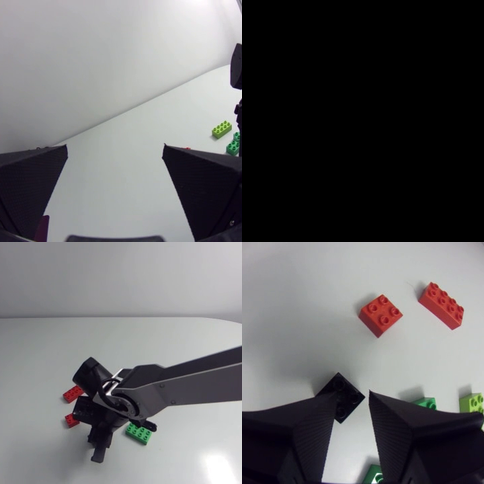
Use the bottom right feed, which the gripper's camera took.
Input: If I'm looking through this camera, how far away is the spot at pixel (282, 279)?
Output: It's about 14.8 cm away.
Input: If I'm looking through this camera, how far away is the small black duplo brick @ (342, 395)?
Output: It's about 12.4 cm away.
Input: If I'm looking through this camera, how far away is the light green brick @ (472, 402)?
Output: It's about 14.9 cm away.
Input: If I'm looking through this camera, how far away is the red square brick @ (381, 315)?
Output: It's about 14.2 cm away.
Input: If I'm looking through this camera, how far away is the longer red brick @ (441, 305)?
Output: It's about 16.2 cm away.
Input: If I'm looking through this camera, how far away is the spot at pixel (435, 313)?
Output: It's about 17.5 cm away.
